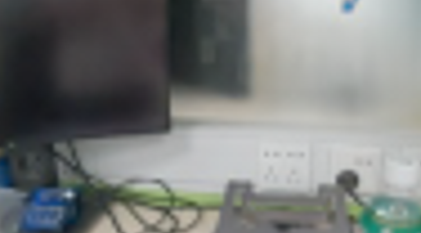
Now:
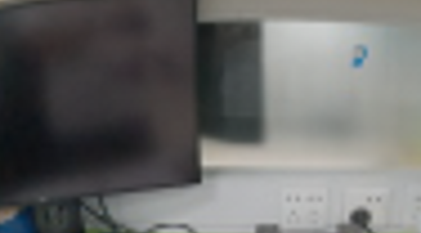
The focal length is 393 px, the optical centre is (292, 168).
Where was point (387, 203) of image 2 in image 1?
[379, 167]
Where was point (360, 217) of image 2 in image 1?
[346, 180]
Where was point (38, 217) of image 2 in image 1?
[12, 165]
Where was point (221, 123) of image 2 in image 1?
[196, 71]
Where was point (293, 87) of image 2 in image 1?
[276, 32]
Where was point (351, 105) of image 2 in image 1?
[341, 54]
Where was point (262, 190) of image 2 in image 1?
[238, 144]
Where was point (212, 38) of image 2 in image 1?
out of view
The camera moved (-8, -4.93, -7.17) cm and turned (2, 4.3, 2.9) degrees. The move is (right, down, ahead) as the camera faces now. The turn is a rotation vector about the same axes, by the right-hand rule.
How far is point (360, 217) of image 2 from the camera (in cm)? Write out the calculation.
Match in image 1: (346, 180)
Lens distortion: small
Without the rotation = (346, 180) rotated by (-2, -4.3, -2.9) degrees = (317, 192)
Shift in x = 317 − 360 = -43 px
Pixels from centre = 317 − 292 = 25 px
Depth = (focal length × move right − pixels from centre × move ahead) ÷ shift = (393 × (-8) − 25 × (-7.17)) ÷ (-43) = (-3144 − (-179.25)) ÷ (-43) = -2964.75 ÷ (-43) = 68.9 cm
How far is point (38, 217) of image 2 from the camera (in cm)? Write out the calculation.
Match in image 1: (12, 165)
Lens distortion: too large to triangulate
Depth ≈ 62.3 cm
